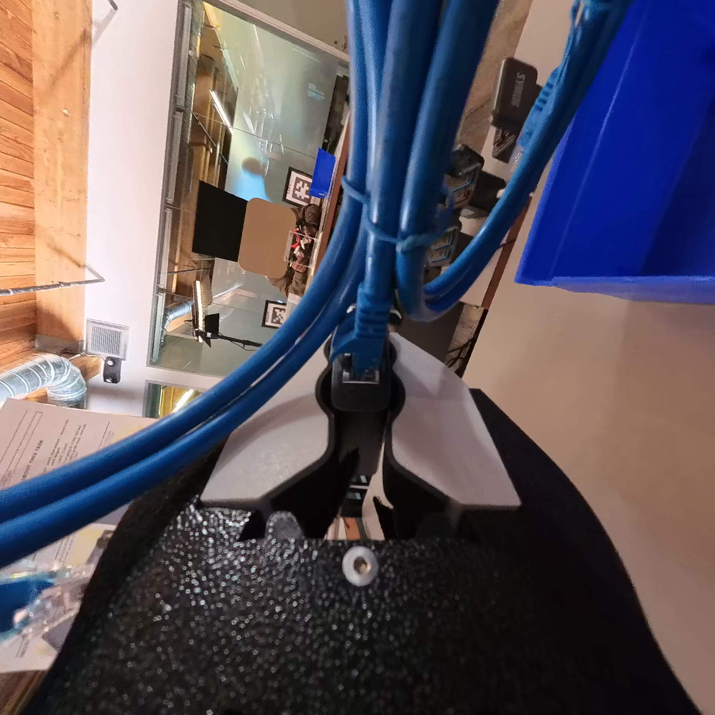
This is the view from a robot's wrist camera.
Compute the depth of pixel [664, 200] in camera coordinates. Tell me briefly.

The camera sees pixel [664, 200] at a depth of 23.3 centimeters.

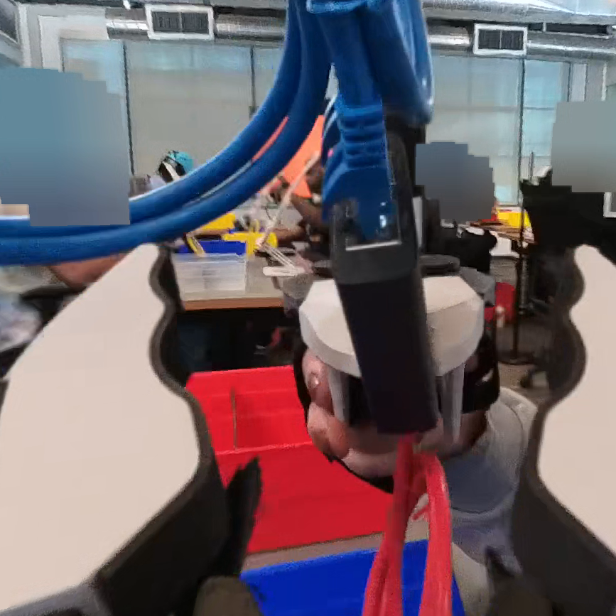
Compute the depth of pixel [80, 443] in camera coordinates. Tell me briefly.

The camera sees pixel [80, 443] at a depth of 8.0 centimeters.

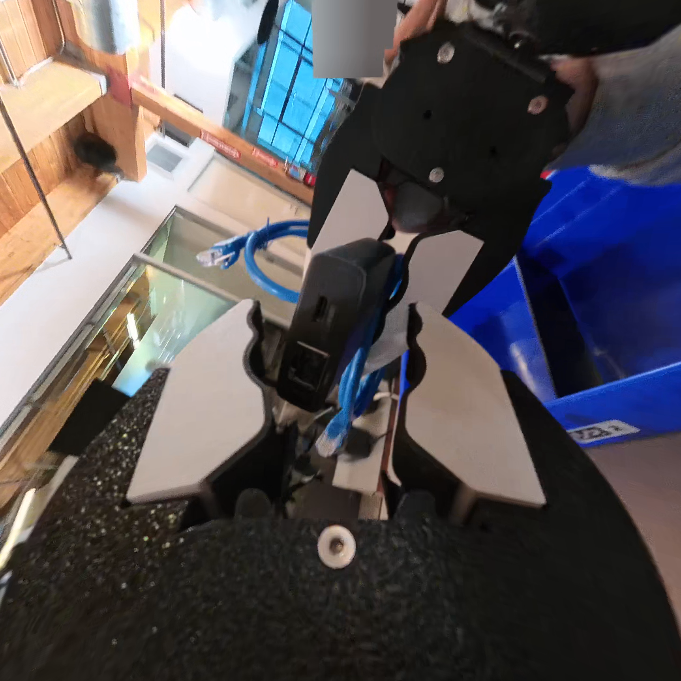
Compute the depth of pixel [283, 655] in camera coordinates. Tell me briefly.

The camera sees pixel [283, 655] at a depth of 4.1 centimeters.

